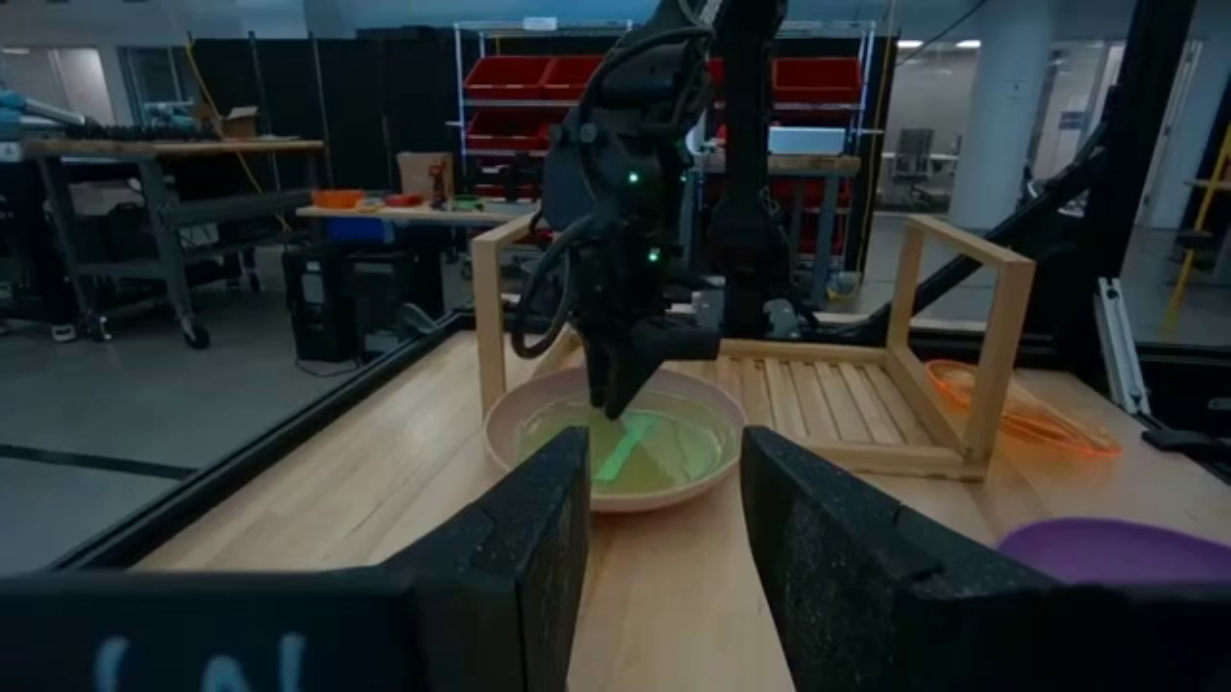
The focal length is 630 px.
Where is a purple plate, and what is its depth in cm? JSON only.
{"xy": [1108, 550], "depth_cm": 36.8}
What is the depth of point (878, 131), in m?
2.974
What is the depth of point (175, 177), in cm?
349.0
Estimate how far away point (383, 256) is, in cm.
307.9
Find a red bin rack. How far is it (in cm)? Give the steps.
Position in the image: (506, 75)
Edge pixels: (468, 77), (541, 77)
Apparent size = 541 - 468 = 73 px
Actual size ~ 39.5 cm
Distance = focal length * actual size / apparent size = 630 * 39.5 / 73 = 340.9 cm
